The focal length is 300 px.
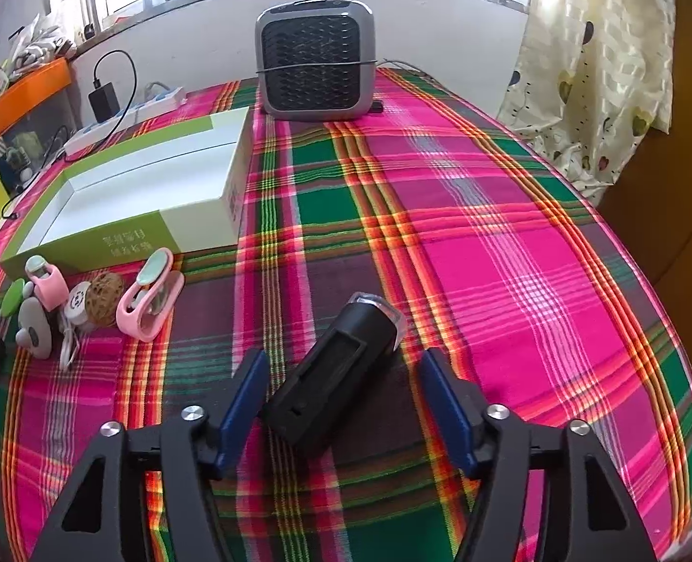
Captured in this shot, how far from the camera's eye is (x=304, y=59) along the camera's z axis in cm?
22.0

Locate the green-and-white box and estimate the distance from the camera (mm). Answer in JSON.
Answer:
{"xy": [188, 236], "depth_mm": 154}

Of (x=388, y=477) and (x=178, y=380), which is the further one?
(x=178, y=380)

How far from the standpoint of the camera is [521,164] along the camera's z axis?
0.770 feet

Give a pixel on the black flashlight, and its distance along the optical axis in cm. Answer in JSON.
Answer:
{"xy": [331, 372], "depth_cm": 10.3}

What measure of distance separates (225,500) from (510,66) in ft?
2.686

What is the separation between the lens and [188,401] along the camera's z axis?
0.111 meters

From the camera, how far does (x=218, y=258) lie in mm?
162

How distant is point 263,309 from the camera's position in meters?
0.141

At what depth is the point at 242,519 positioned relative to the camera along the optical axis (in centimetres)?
8.1

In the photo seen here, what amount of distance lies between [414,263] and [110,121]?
53.2 centimetres

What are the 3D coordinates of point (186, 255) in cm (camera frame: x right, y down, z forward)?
(-9.7, -1.6, 16.4)

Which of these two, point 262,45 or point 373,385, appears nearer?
point 373,385

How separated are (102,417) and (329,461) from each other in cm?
11.4

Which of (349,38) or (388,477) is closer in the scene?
(388,477)

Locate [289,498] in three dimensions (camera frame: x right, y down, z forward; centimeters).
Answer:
(-2.0, 8.0, 8.8)

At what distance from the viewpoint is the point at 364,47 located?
0.210 metres

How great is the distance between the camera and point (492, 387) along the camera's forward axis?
11.3 centimetres

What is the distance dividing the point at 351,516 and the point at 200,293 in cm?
12.9
